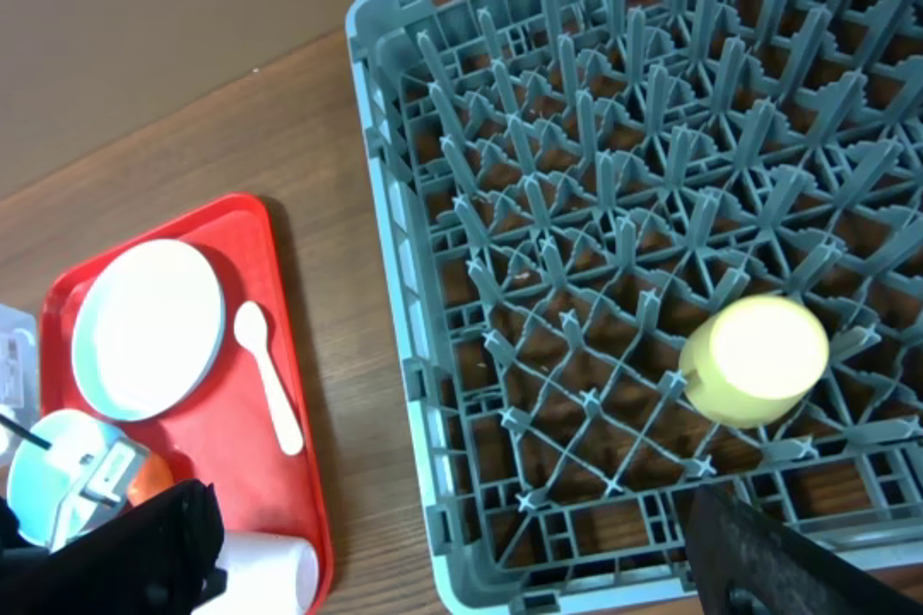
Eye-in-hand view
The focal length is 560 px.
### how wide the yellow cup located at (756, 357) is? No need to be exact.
about 86 mm

